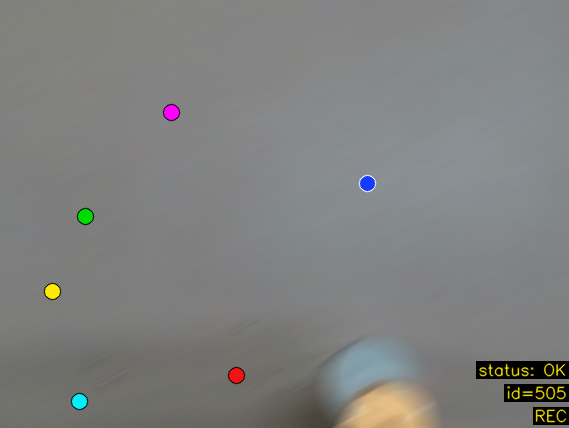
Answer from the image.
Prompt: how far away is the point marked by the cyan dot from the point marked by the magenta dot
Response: 25.4 centimetres

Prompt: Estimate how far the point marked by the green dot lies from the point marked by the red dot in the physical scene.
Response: 18.3 centimetres

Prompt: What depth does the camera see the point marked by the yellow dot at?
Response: 64.2 centimetres

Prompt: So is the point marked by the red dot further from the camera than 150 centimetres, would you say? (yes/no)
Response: no

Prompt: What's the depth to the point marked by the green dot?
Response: 64.3 centimetres

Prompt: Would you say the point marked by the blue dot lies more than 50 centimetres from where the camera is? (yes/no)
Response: yes

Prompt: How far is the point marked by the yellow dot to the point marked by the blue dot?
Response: 27.9 centimetres

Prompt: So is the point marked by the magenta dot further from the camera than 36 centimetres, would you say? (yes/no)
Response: yes

